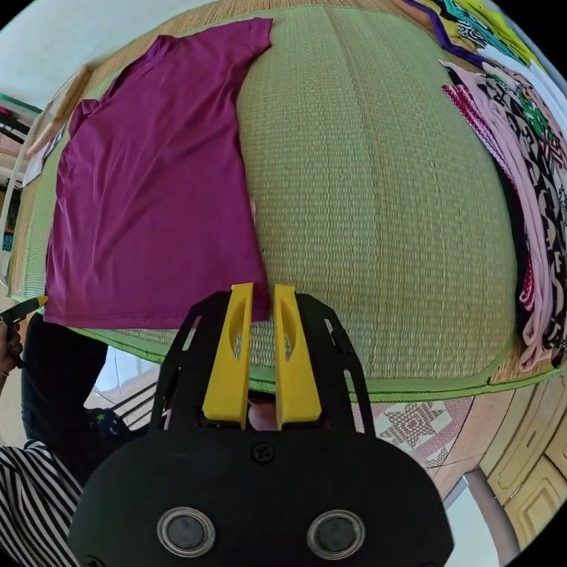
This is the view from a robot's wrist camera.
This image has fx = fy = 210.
> How far back from the spot at x=281, y=218 is the spot at x=129, y=392 along the optical axis? Reply in plain English.
The camera's distance to the spot at x=129, y=392 is greater than its distance to the spot at x=281, y=218 by 0.674 metres.
> Taking 0.11 metres as the threshold, is the spot at x=167, y=370 beyond it from the camera? Return a boolean.
False
> How much distance separates the camera from the spot at x=314, y=226? Reply in plain English.
The spot at x=314, y=226 appears at a camera distance of 0.179 metres.
> Find the depth of the spot at x=405, y=241. Reply in plain English.
Relative to the camera, the spot at x=405, y=241 sits at a depth of 0.166 metres.
> From where this photo was taken, how far away is the spot at x=146, y=209? Reply in plain English.
The camera sees the spot at x=146, y=209 at a depth of 0.203 metres.
